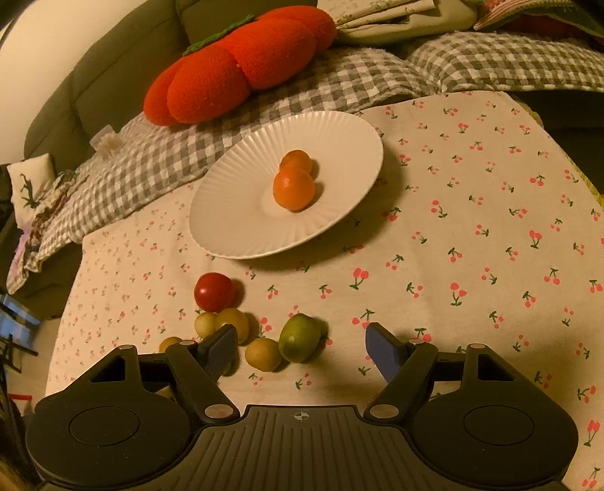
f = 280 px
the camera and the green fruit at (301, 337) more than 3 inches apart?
Yes.
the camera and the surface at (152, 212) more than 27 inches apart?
No.
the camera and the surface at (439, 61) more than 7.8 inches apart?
Yes.
